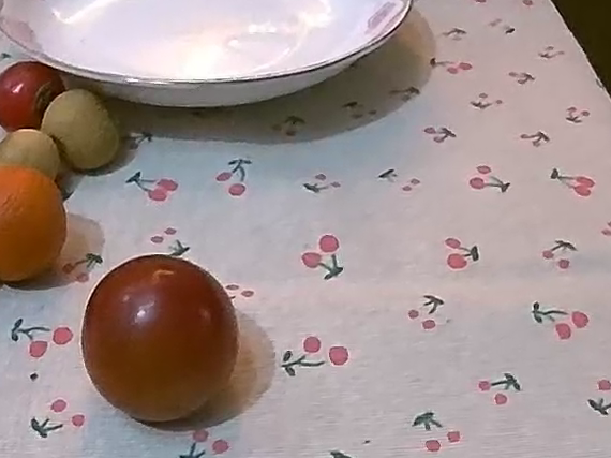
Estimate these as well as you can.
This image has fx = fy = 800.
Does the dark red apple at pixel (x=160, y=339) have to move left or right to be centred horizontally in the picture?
right
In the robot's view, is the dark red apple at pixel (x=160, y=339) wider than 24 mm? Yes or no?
yes
